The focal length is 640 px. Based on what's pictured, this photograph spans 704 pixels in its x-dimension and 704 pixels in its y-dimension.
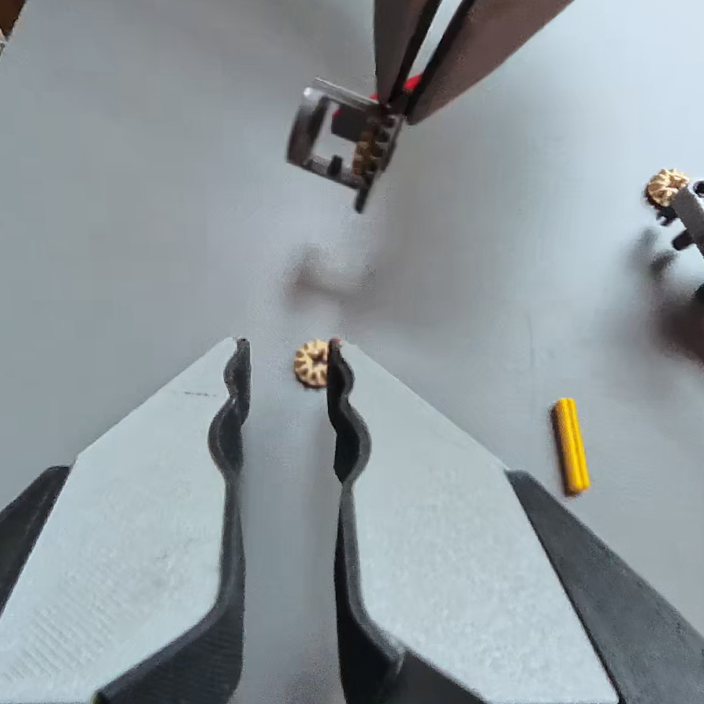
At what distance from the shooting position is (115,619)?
6.7cm

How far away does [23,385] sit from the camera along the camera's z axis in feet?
0.53

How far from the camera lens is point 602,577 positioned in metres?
0.08

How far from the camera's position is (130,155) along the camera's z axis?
19.6 centimetres

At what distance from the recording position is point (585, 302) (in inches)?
7.21

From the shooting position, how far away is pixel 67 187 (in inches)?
7.46
